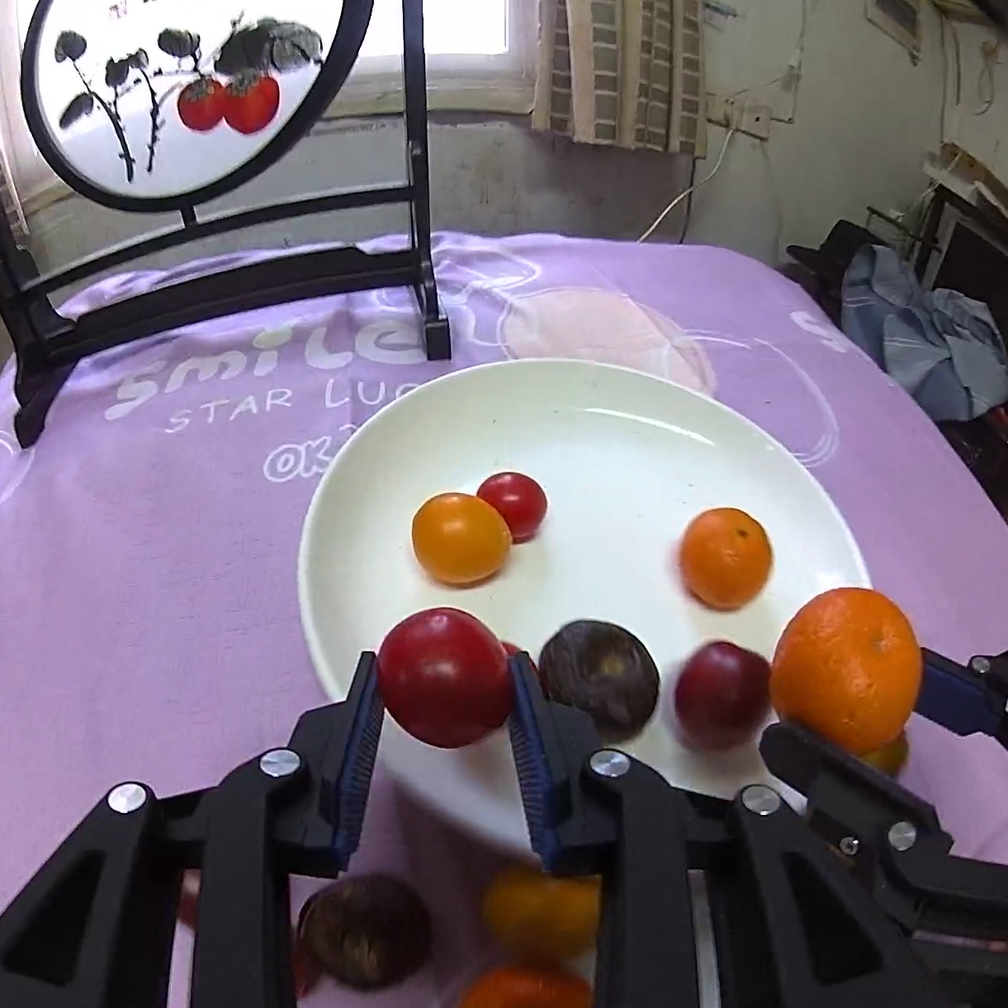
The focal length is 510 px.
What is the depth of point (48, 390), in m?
0.326
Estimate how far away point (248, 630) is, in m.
0.205
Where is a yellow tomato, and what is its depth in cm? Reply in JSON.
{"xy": [460, 539], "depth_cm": 19.3}
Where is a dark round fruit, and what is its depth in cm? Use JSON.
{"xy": [362, 929], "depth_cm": 11.9}
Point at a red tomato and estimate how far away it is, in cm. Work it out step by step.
Location: (445, 678)
Endpoints: (381, 681), (509, 674)
Size in pixels = √((509 − 381)² + (681 − 674)²) = 128 px
Physical size ≈ 2.8 cm
Depth = focal length × physical size ÷ size in pixels = 510 × 2.8 ÷ 128 = 11.2 cm
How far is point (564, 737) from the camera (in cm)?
8.8
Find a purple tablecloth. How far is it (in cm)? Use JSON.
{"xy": [78, 579], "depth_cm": 21.8}
